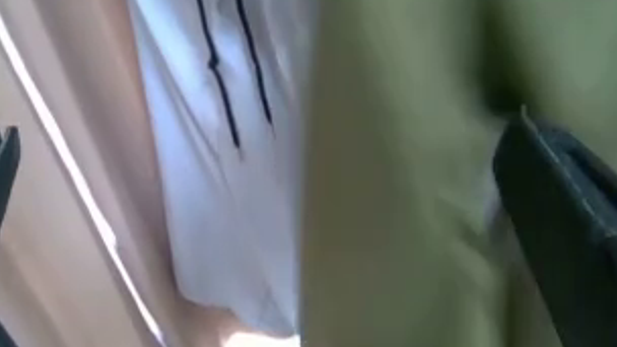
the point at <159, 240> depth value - 89 centimetres
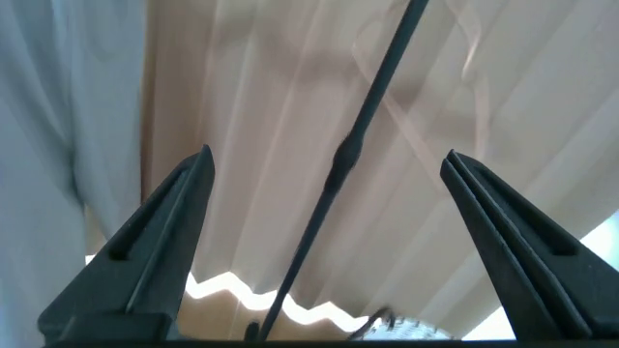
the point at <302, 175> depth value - 78 centimetres
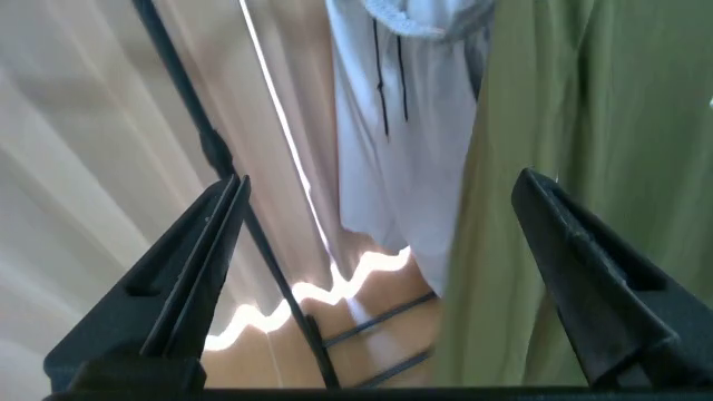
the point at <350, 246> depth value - 106 centimetres
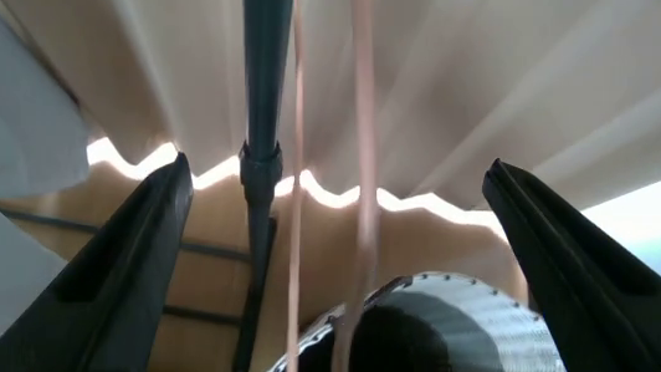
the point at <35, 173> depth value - 59 centimetres
